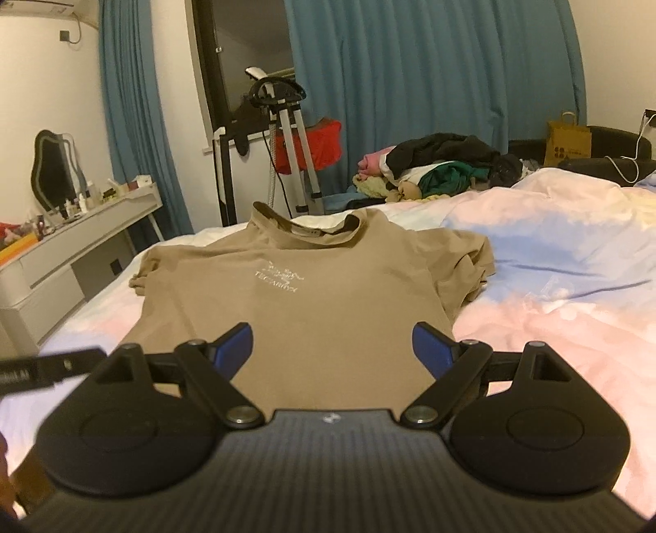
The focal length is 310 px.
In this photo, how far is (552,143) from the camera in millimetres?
1270

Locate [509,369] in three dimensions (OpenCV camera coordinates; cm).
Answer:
(5.4, 3.4, 7.8)

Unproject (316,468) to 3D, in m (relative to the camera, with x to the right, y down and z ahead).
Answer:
(-0.003, 0.037, 0.044)

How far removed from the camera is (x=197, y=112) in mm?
1611

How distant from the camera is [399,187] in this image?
1.206m

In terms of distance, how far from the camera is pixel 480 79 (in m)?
1.306

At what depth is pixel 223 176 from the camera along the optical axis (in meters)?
1.211

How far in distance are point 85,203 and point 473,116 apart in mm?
2212

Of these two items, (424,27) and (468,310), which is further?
(424,27)

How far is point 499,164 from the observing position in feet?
3.777

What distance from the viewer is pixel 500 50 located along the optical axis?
1.195 m

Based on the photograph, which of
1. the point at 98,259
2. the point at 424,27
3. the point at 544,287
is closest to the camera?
the point at 544,287

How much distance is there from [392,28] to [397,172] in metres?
0.828

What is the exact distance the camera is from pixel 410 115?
146.0cm

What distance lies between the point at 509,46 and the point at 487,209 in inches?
56.62

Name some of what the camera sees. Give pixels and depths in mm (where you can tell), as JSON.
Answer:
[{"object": "shirt", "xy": [303, 303]}, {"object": "paper bag", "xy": [570, 141], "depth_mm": 1196}, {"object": "chest", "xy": [283, 276]}]

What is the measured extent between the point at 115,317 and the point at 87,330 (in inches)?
2.65

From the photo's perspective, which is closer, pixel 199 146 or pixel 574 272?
pixel 574 272
